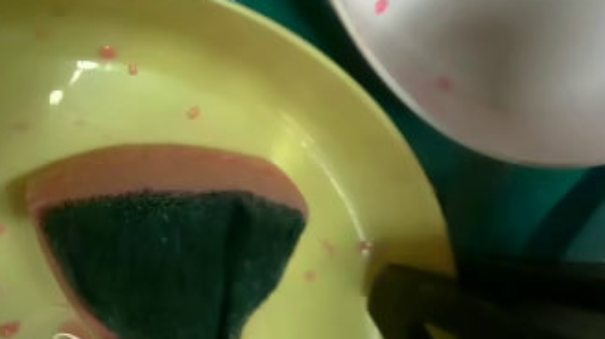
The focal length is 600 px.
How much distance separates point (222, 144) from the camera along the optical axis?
13.2 cm

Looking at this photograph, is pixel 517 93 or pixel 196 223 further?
pixel 517 93

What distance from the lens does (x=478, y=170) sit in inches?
6.79

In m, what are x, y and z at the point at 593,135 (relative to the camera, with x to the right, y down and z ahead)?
(0.075, -0.009, 0.164)

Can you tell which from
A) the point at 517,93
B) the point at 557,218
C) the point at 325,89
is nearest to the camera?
the point at 325,89

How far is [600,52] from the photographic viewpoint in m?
0.17

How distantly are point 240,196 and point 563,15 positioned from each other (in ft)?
0.35

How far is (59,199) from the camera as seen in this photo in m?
0.10

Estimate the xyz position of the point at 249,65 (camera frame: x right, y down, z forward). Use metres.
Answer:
(-0.011, -0.021, 0.122)

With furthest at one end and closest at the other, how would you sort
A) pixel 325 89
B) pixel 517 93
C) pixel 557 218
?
pixel 557 218, pixel 517 93, pixel 325 89

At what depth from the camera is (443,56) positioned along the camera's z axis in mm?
154

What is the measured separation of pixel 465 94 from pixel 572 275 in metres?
0.05

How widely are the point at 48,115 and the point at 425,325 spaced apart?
0.10 m

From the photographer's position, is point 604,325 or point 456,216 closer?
point 604,325

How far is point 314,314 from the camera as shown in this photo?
15.4 cm

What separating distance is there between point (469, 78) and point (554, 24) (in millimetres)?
27

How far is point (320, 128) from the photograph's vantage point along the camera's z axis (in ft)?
0.44

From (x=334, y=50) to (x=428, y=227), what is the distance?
46 millimetres

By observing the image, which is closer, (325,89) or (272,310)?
(325,89)

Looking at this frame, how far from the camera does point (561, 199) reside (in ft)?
0.62

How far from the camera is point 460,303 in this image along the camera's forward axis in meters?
0.13

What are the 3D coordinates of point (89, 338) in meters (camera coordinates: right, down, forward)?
(-0.048, 0.038, 0.128)

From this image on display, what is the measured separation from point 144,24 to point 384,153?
0.186 feet
